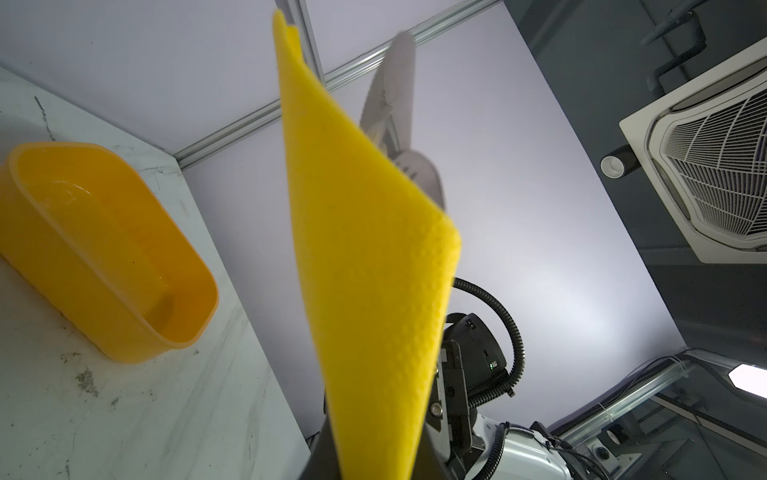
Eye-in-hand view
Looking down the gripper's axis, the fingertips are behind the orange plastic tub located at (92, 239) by 24.4 centimetres.
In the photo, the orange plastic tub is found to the left of the gripper.
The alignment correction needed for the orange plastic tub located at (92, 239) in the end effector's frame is 35.3 centimetres to the left and 6.6 centimetres down.
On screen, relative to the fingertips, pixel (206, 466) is lower.
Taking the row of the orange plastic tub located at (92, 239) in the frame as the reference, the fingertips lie below it.
